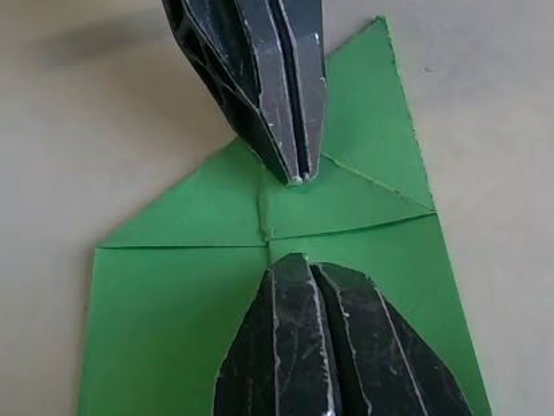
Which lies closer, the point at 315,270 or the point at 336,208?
the point at 315,270

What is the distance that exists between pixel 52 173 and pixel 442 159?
0.297 feet

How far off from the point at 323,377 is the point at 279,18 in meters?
0.074

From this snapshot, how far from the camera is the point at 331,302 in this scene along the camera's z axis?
0.076m

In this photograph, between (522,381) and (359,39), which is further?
(359,39)

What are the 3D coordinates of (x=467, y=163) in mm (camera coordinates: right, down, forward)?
(44, -10, 121)

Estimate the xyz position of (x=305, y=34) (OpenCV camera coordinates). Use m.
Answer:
(0.006, -0.036, 0.109)

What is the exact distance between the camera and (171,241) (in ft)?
0.364

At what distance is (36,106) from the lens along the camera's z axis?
0.430ft

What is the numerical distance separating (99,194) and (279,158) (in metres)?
0.042

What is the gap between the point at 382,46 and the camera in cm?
14.0

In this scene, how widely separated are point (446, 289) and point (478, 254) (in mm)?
11

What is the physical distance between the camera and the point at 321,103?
0.369 ft

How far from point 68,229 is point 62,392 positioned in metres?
0.035

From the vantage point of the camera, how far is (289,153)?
11.2 cm

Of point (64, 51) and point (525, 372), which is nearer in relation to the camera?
point (525, 372)

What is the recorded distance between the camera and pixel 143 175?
4.81 inches

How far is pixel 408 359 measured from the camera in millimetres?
67

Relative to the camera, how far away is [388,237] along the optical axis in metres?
0.113

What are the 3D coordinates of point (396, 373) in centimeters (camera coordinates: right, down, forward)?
(1.5, 2.0, 6.4)
